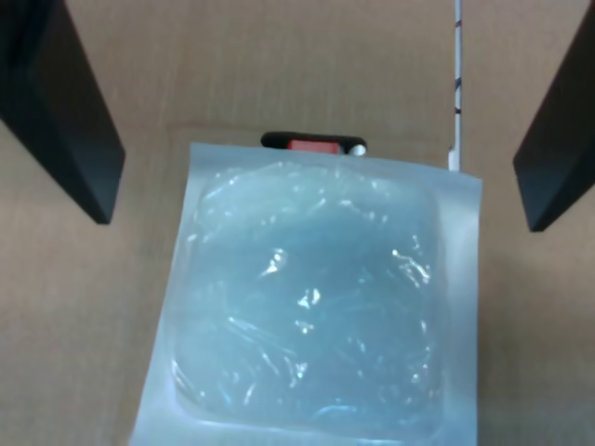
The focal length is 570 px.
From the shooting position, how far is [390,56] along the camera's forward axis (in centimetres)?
16.1

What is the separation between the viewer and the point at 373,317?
112 millimetres

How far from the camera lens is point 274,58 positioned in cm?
16.0

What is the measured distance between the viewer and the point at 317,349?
0.11m

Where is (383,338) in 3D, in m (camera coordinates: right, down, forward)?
(0.016, 0.023, 0.111)

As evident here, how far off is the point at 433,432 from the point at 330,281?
0.126ft

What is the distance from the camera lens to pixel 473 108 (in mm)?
155

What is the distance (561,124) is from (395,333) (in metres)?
0.05

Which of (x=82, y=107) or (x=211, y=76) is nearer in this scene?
(x=82, y=107)

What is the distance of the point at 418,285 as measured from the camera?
0.375ft

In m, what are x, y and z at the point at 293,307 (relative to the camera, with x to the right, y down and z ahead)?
(-0.001, 0.017, 0.111)

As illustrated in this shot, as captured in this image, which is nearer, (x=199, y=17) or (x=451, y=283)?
(x=451, y=283)

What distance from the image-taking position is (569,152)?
9.5 cm

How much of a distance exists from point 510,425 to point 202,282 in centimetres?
7.4

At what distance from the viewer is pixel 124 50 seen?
16.1 centimetres

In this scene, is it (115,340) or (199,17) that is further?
(199,17)

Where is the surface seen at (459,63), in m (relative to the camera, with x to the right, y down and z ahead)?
(0.044, -0.044, 0.160)

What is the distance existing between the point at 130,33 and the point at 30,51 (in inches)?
3.43

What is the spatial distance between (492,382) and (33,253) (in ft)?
0.37

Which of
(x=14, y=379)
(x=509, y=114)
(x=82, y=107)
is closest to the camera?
(x=82, y=107)

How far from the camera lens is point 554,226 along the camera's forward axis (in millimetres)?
143

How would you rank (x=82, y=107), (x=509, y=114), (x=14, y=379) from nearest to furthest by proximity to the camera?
(x=82, y=107) < (x=14, y=379) < (x=509, y=114)
